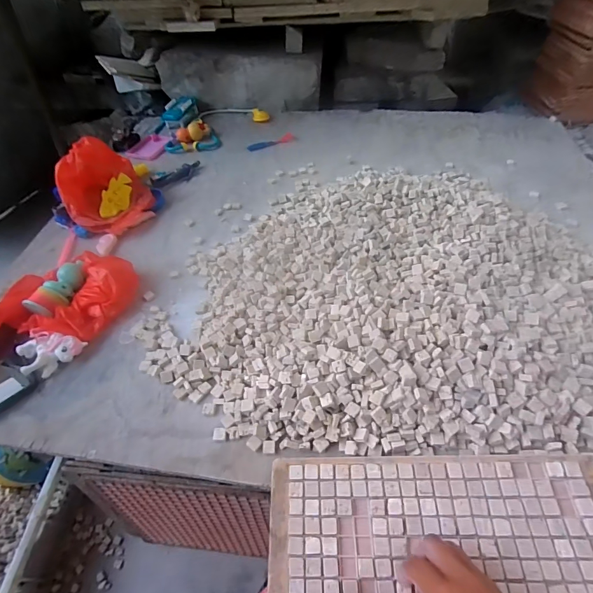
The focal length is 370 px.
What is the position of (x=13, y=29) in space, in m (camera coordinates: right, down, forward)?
(-0.736, -0.693, 0.955)

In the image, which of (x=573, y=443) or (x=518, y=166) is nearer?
(x=573, y=443)

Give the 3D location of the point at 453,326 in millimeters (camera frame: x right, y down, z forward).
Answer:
(202, 39, 473)

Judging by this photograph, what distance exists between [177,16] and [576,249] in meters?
1.007

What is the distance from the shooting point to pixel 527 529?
366 mm

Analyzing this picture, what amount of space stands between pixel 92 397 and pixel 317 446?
13.14 inches

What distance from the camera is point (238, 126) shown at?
1.044m

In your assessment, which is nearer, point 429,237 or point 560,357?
point 560,357

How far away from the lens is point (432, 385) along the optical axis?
1.465 ft

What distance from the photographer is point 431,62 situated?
105.9cm

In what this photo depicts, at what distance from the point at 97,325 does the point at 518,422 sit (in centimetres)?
60.7

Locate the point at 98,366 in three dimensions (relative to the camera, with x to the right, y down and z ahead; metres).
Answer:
(-0.302, 0.106, 0.561)

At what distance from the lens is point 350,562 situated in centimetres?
37.2

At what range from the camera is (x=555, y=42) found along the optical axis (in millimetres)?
962

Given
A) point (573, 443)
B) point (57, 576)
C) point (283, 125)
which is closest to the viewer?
point (573, 443)

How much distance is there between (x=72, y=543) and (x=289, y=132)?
44.12 inches

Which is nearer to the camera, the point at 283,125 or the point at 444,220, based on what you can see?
the point at 444,220

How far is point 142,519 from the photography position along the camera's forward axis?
0.738 meters

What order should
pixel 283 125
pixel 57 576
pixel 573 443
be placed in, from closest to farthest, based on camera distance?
pixel 573 443, pixel 57 576, pixel 283 125

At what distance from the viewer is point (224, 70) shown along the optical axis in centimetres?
104.2

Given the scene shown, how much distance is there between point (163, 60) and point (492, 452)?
118.7 cm

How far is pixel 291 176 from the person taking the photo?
849 millimetres

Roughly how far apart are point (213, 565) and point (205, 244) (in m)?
0.690
